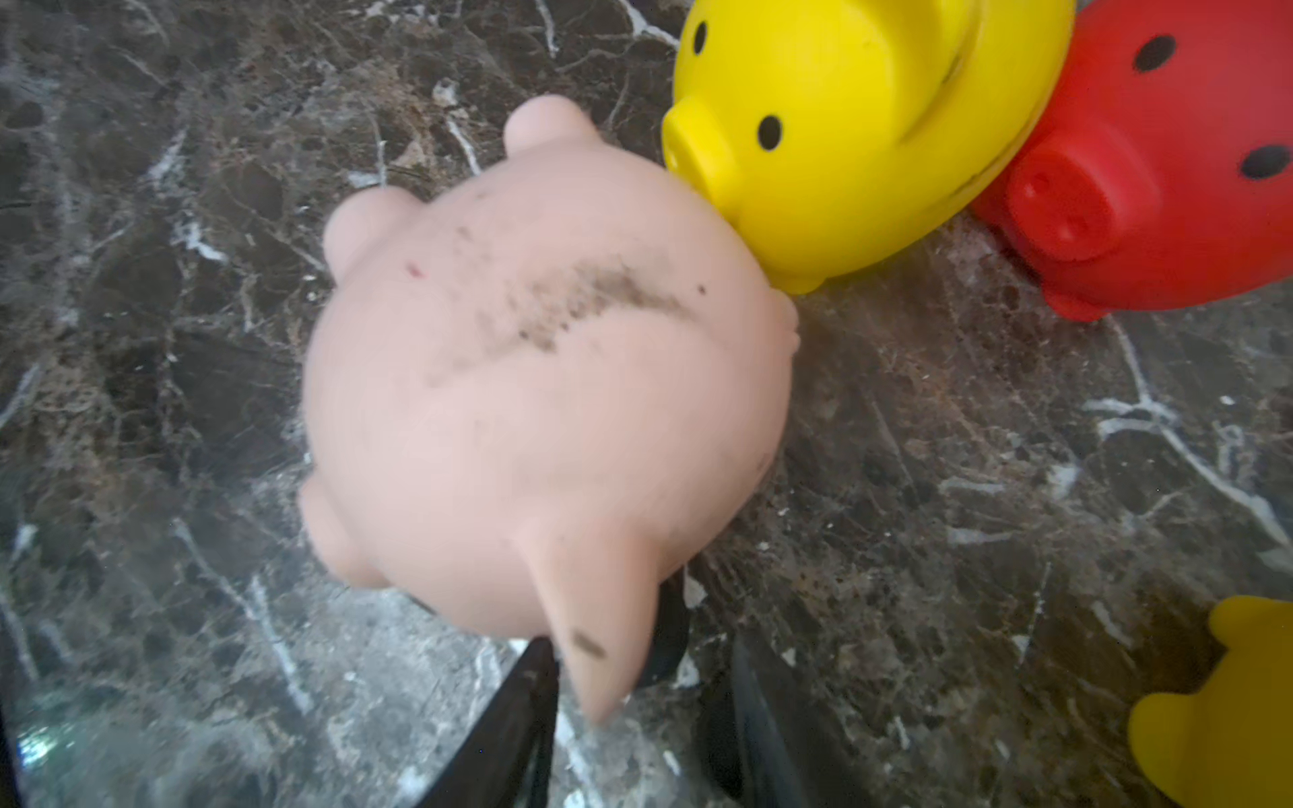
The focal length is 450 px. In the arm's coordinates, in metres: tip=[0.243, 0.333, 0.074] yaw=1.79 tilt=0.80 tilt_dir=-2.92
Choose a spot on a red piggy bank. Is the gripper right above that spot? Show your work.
Red piggy bank: pixel (1142, 197)
Spot straight below the gripper: (646, 659)
Error right in the picture ≈ 0.137 m
Error up in the picture ≈ 0.110 m
Picture right, in the arm's axes = (cos(yaw), sin(yaw)) = (cos(1.79), sin(1.79)) = (-0.217, 0.976)
Picture up, in the arm's axes = (-sin(yaw), cos(yaw)) = (-0.976, -0.217)
Move = error right × picture right + error up × picture up = 0.137 × (-0.217, 0.976) + 0.110 × (-0.976, -0.217) = (-0.137, 0.110) m
New position = tip + move = (0.243, 0.333) + (-0.137, 0.110) = (0.106, 0.443) m
Distance to move = √((-0.137)² + 0.110²) = 0.176 m
Lined up (within 0.02 m)? 0.176 ≥ 0.02, so no
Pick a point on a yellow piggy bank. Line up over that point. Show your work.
Yellow piggy bank: pixel (850, 113)
Spot straight below the gripper: (646, 659)
Error right in the picture ≈ 0.048 m
Error up in the picture ≈ 0.113 m
Picture right, in the arm's axes = (cos(yaw), sin(yaw)) = (cos(1.79), sin(1.79)) = (-0.217, 0.976)
Picture up, in the arm's axes = (-sin(yaw), cos(yaw)) = (-0.976, -0.217)
Move = error right × picture right + error up × picture up = 0.048 × (-0.217, 0.976) + 0.113 × (-0.976, -0.217) = (-0.121, 0.022) m
New position = tip + move = (0.243, 0.333) + (-0.121, 0.022) = (0.122, 0.355) m
Distance to move = √((-0.121)² + 0.022²) = 0.123 m
Lined up before moving (within 0.02 m)? 0.123 ≥ 0.02, so no
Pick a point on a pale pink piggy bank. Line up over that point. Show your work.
Pale pink piggy bank: pixel (554, 343)
Spot straight below the gripper: (646, 659)
Error right in the picture ≈ -0.018 m
Error up in the picture ≈ 0.052 m
Picture right, in the arm's axes = (cos(yaw), sin(yaw)) = (cos(1.79), sin(1.79)) = (-0.217, 0.976)
Picture up, in the arm's axes = (-sin(yaw), cos(yaw)) = (-0.976, -0.217)
Move = error right × picture right + error up × picture up = -0.018 × (-0.217, 0.976) + 0.052 × (-0.976, -0.217) = (-0.047, -0.029) m
New position = tip + move = (0.243, 0.333) + (-0.047, -0.029) = (0.196, 0.304) m
Distance to move = √((-0.047)² + (-0.029)²) = 0.055 m
Lined up before moving (within 0.02 m)? 0.055 ≥ 0.02, so no
